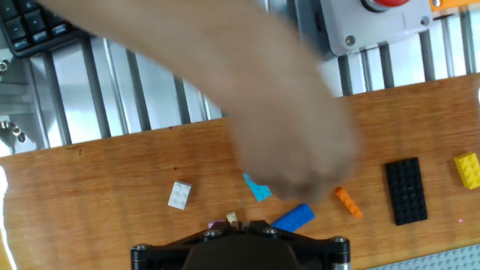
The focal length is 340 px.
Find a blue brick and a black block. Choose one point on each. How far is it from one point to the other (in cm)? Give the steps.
Blue brick: at (297, 217), depth ≈ 33.3 cm
Black block: at (403, 175), depth ≈ 33.2 cm
Difference in the image plane ≈ 11.2 cm
Depth difference = 33.3 - 33.2 = 0.1 cm
Distance = √(difference in the image plane² + depth difference²) = √(11.2² + 0.1²) = 11.2 cm
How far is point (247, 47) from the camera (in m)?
0.186
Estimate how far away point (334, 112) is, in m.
0.213
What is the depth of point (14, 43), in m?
0.308
